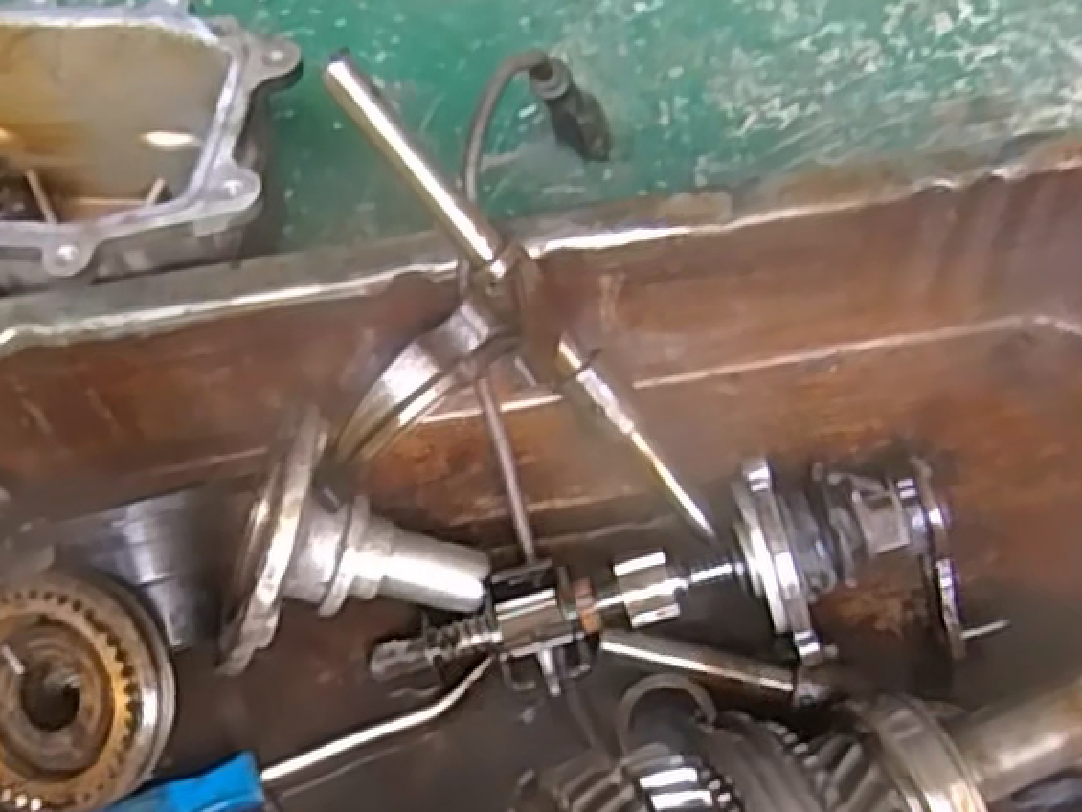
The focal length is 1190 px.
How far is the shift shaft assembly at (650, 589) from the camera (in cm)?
48.3
